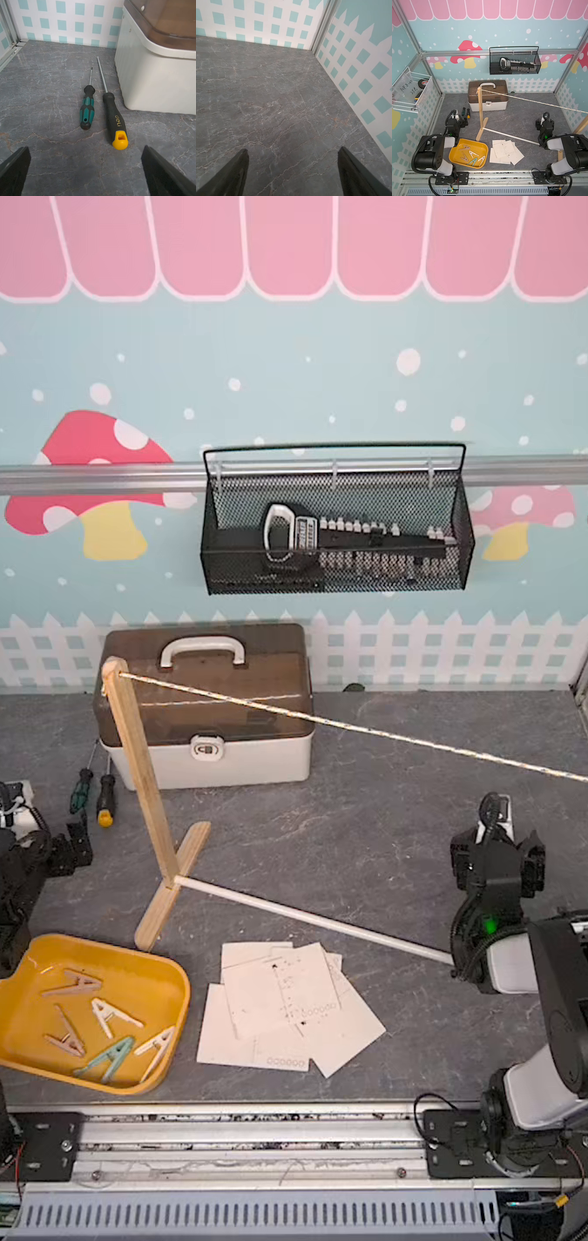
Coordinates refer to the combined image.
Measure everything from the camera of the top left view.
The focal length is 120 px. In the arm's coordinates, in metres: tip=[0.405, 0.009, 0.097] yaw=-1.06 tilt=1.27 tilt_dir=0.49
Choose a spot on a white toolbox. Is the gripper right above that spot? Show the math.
White toolbox: pixel (179, 80)
Going straight down, the gripper lands at: (80, 179)
Gap right in the picture ≈ 0.130 m
Gap up in the picture ≈ 0.090 m
Picture right, in the arm's axes = (cos(yaw), sin(yaw)) = (cos(-1.06), sin(-1.06)) = (0.489, -0.872)
Picture up, in the arm's axes = (-sin(yaw), cos(yaw)) = (0.872, 0.489)
Move = gap right · picture right + gap up · picture up = 0.130 · (0.489, -0.872) + 0.090 · (0.872, 0.489) = (0.142, -0.069) m
Target = tip + move = (0.405, 0.009) + (0.142, -0.069) = (0.547, -0.060) m
Distance to move = √(0.142² + (-0.069)²) = 0.158 m
Lined up (within 0.02 m)? 0.158 ≥ 0.02, so no
